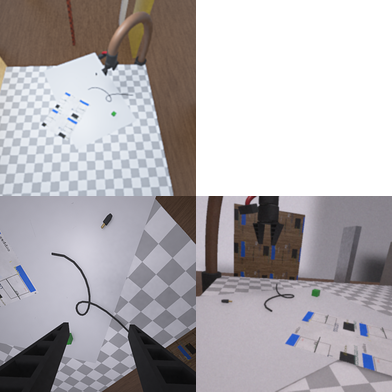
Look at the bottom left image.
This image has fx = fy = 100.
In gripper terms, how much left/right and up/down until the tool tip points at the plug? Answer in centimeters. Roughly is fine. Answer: 1 to the right / 14 up
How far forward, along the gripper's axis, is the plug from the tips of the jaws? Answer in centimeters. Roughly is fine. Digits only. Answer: 17
